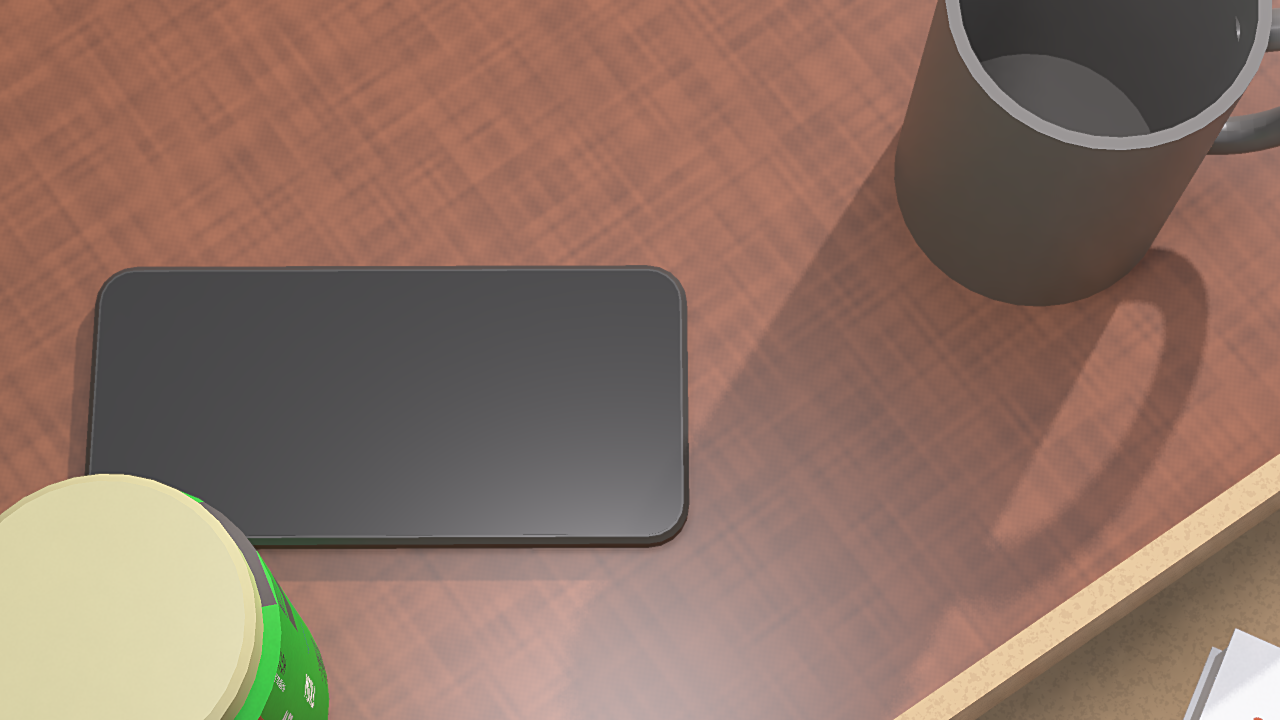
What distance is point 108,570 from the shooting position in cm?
51.3

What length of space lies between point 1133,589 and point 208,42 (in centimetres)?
29.0

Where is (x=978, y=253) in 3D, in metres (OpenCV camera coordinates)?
(0.086, -0.027, 0.627)

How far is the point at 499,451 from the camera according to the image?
0.63 metres

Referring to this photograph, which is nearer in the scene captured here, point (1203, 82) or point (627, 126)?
point (1203, 82)

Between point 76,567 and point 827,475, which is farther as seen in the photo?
point 827,475

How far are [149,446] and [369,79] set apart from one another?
0.384ft

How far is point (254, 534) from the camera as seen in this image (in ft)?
2.05

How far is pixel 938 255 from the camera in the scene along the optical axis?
647 mm

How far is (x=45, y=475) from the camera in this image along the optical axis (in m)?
0.64

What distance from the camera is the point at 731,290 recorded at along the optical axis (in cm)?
65.2

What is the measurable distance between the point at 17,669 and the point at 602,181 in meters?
0.22

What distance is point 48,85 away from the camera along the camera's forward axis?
2.192 feet

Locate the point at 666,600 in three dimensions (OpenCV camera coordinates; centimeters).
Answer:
(0.7, 6.1, 62.8)

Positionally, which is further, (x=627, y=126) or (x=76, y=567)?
(x=627, y=126)

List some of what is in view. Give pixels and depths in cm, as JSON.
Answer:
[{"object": "phone", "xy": [402, 401], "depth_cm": 63.5}]

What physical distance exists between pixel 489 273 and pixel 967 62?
15.2 cm

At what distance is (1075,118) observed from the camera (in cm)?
66.3
